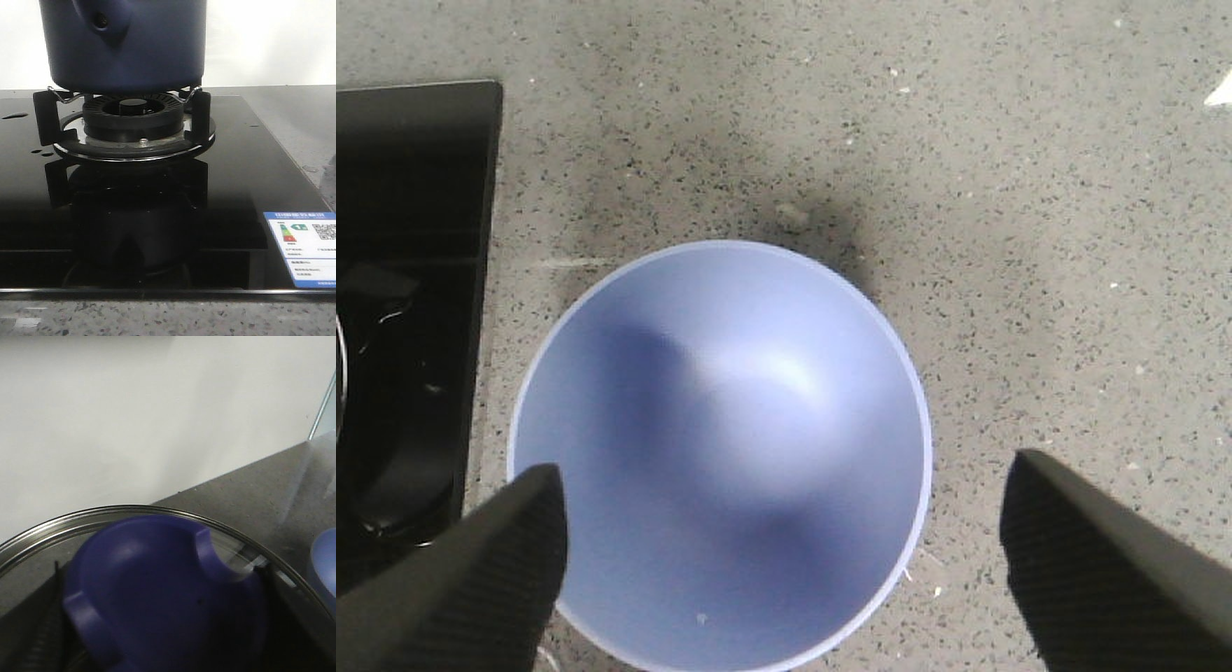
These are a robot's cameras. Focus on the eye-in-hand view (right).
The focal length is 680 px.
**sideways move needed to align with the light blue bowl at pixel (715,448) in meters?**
Left: 0.031 m

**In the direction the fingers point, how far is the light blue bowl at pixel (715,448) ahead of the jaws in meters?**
0.165 m

